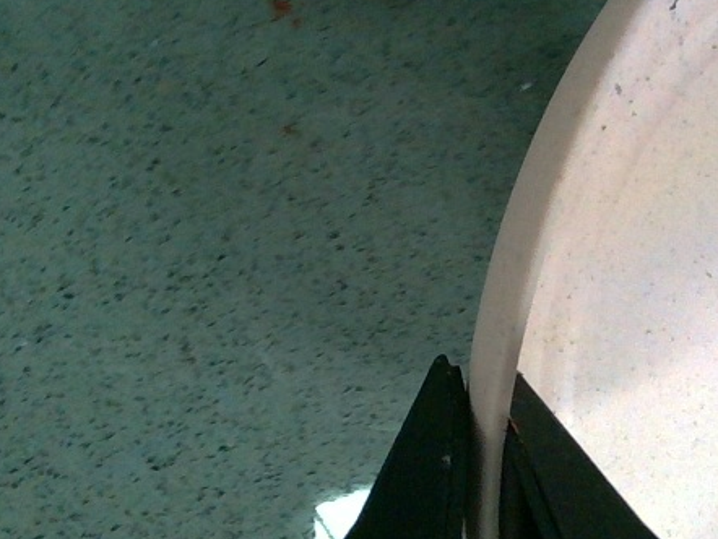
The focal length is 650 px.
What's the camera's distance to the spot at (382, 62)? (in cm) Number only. 24.0
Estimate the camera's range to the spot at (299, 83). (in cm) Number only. 23.2
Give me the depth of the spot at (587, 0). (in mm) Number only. 264
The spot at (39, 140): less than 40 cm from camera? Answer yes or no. yes
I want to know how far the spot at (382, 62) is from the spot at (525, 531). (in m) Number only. 0.196
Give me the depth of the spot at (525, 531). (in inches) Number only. 3.1
